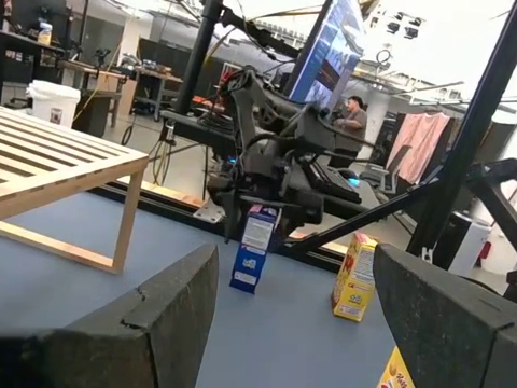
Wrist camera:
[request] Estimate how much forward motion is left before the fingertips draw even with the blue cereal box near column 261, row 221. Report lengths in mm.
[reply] about 374 millimeters
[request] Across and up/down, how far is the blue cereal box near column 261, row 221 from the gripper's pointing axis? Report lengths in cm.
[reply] 1.9 centimeters to the left; 15.4 centimeters down
